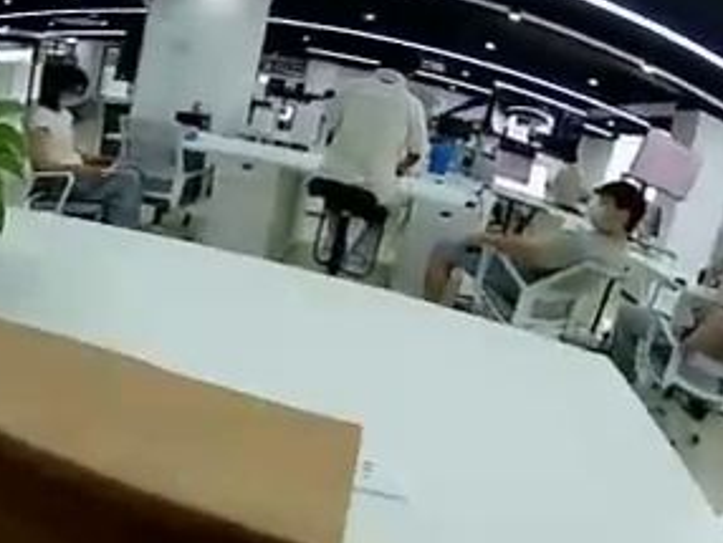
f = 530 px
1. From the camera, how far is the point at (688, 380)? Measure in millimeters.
2450 millimeters
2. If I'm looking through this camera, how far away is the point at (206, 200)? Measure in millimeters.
3226 millimeters
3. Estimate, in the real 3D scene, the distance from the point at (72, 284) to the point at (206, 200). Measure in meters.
2.608 meters
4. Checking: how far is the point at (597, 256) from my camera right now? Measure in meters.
2.212 meters
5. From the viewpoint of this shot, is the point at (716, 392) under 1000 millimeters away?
No
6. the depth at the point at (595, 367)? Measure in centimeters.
94.0 centimeters
